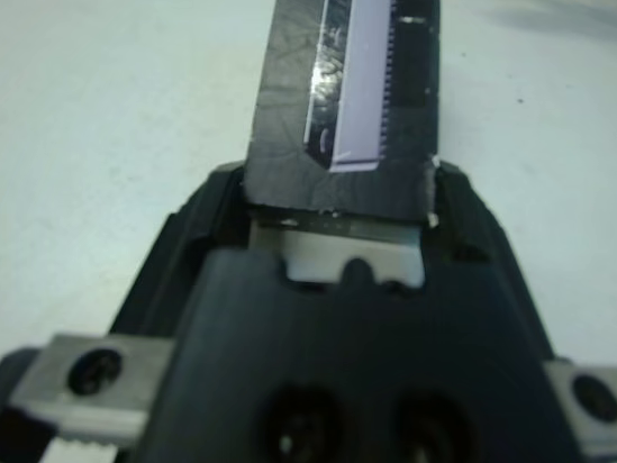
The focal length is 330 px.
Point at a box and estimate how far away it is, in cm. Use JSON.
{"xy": [344, 136], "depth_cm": 9.9}
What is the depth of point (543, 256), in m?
0.129
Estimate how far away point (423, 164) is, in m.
0.096
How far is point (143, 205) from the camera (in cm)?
11.8
